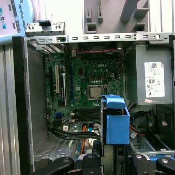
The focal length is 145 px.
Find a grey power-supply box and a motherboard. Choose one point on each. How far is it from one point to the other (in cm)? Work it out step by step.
Grey power-supply box: at (152, 78), depth ≈ 31.8 cm
Motherboard: at (90, 85), depth ≈ 45.1 cm
Gap in the image plane ≈ 14.9 cm
Depth gap = 45.1 - 31.8 = 13.3 cm
Total distance = sqrt(gap in the image plane^2 + depth gap^2) = sqrt(14.9^2 + 13.3^2) = 20.0 cm
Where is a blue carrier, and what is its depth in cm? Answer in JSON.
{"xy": [116, 125], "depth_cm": 12.2}
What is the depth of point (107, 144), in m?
0.127
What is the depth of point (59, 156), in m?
0.314
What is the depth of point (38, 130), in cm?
39.4
